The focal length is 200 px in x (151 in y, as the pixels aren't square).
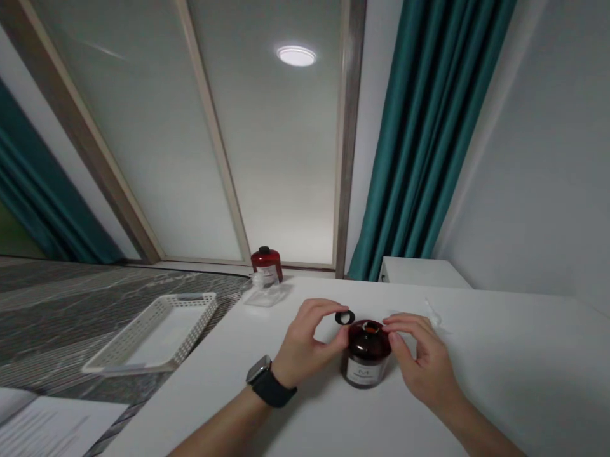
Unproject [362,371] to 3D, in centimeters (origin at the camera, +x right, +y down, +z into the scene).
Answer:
(8.0, 26.9, 26.7)

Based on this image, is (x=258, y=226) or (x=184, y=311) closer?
(x=184, y=311)

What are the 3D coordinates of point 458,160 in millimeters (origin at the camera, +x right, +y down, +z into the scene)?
(742, -446, 865)

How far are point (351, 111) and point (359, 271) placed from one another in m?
1.31

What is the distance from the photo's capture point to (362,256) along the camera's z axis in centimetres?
134.1

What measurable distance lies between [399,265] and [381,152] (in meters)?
0.83

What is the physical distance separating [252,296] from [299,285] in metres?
0.13

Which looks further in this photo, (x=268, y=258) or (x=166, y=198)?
(x=166, y=198)

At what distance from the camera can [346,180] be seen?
1.16 meters

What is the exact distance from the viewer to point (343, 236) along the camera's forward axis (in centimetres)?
143.8

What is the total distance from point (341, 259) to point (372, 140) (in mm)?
1080

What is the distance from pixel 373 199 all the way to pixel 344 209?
25.3 cm

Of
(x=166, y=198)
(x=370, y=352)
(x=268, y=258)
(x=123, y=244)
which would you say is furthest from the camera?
(x=123, y=244)

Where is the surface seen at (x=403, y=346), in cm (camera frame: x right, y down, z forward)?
(12.7, 20.5, 23.7)

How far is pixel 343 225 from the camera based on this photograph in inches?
54.28

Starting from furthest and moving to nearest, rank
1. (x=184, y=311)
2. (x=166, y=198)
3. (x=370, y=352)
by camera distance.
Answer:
(x=166, y=198) → (x=184, y=311) → (x=370, y=352)

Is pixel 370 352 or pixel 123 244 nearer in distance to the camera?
pixel 370 352

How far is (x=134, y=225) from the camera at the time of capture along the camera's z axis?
6.677 ft

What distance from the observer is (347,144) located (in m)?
1.09

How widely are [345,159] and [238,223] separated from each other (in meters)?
1.09

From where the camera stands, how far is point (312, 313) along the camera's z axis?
0.860 ft

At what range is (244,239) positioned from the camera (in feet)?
6.19

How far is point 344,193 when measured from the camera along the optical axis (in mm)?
1221
